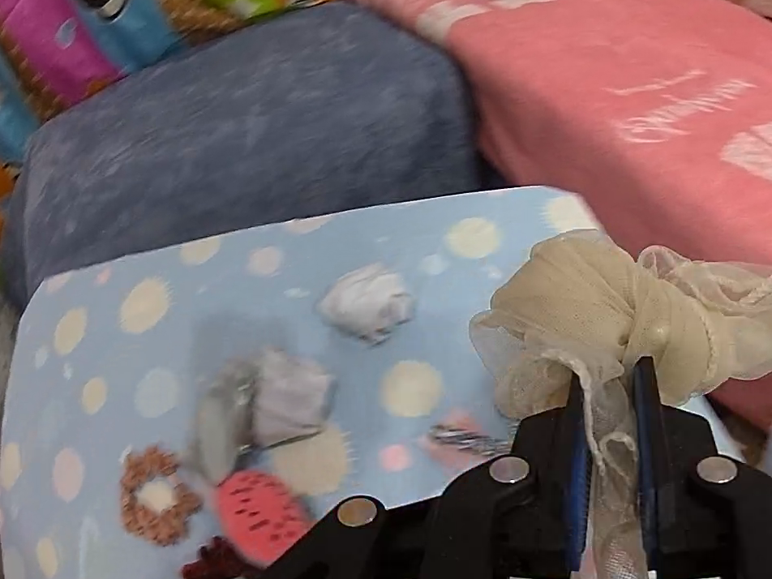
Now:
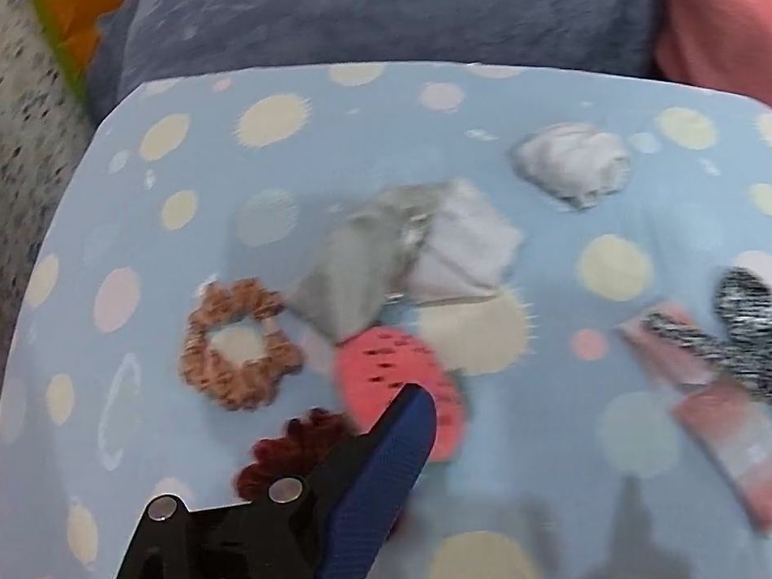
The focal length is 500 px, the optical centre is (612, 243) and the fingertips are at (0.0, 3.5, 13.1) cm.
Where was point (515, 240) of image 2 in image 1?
[325, 384]
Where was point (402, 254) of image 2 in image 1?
[239, 415]
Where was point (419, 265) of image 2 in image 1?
[256, 421]
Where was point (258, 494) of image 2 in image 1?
out of view
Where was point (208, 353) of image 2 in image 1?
[138, 507]
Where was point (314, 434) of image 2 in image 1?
[216, 556]
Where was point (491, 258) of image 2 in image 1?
[307, 405]
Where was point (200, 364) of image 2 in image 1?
[134, 516]
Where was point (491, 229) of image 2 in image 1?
[301, 382]
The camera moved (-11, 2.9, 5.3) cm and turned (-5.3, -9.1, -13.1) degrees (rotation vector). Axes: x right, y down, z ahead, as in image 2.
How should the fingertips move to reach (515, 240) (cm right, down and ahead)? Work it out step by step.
In image 1: (325, 384)
Lens distortion: too large to triangulate
Depth ≈ 28.0 cm
Right of the camera = (x - centre x) · depth / focal length = (515 - 612) · 28.0 / 500 = -5.4 cm
Down from the camera = (y - centre y) · depth / focal length = (240 - 243) · 28.0 / 500 = -0.2 cm
Offset = (right, down, depth) - fingertips = (-5.4, -0.2, 28.0) - (0.0, 3.5, 13.1) = (-5.4, -3.7, 14.9) cm
Is that point where the fingertips would close? no
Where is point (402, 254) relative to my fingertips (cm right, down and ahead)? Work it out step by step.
In image 1: (239, 415)
Lens distortion: too large to triangulate
Depth ≈ 22.8 cm
Right of the camera ≈ -10.2 cm
Down from the camera ≈ 0.5 cm
Offset = (right, down, depth) - fingertips = (-10.2, 0.5, 22.8) - (0.0, 3.5, 13.1) = (-10.2, -3.0, 9.7) cm
Is that point where the fingertips would close? no
